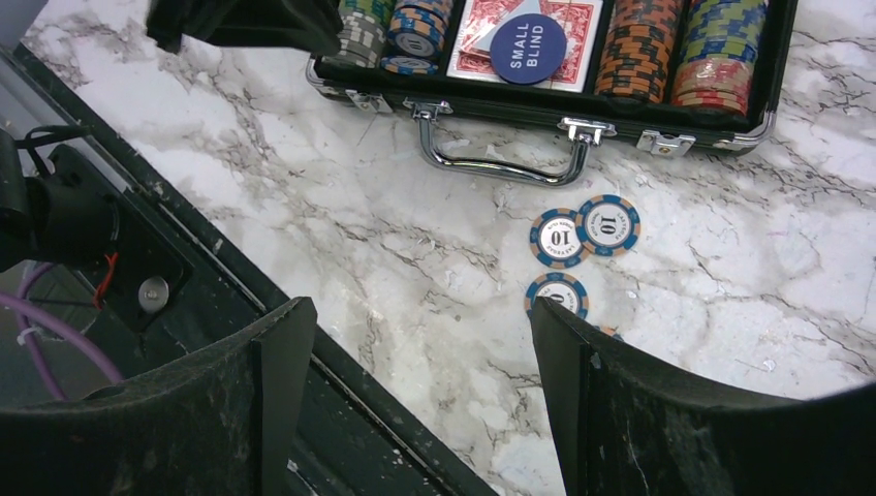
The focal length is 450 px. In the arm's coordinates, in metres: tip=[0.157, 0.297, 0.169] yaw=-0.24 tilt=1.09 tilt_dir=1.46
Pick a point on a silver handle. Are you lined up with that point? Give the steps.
Silver handle: pixel (588, 131)
Spot straight below the gripper: (492, 324)
Offset right in the picture: about 0.067 m
Offset up in the picture: about 0.112 m
Picture right, in the arm's axes = (cos(yaw), sin(yaw)) = (cos(-0.24), sin(-0.24)) = (0.971, -0.238)
Picture up, in the arm's axes = (-sin(yaw), cos(yaw)) = (0.238, 0.971)
Move = offset right * picture right + offset up * picture up = 0.067 * (0.971, -0.238) + 0.112 * (0.238, 0.971) = (0.092, 0.093) m
Goal = tip + move = (0.157, 0.297) + (0.092, 0.093) = (0.249, 0.390) m
Distance to move = sqrt(0.092^2 + 0.093^2) = 0.131 m
Lined up (within 0.02 m)? 0.131 >= 0.02, so no
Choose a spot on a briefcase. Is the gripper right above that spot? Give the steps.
Briefcase: pixel (655, 72)
Spot straight below the gripper: (492, 324)
Offset right in the picture: about 0.104 m
Offset up in the picture: about 0.137 m
Picture right, in the arm's axes = (cos(yaw), sin(yaw)) = (cos(-0.24), sin(-0.24)) = (0.971, -0.238)
Picture up, in the arm's axes = (-sin(yaw), cos(yaw)) = (0.238, 0.971)
Move = offset right * picture right + offset up * picture up = 0.104 * (0.971, -0.238) + 0.137 * (0.238, 0.971) = (0.134, 0.108) m
Goal = tip + move = (0.157, 0.297) + (0.134, 0.108) = (0.291, 0.405) m
Distance to move = sqrt(0.134^2 + 0.108^2) = 0.172 m
Lined up (within 0.02 m)? 0.172 >= 0.02, so no
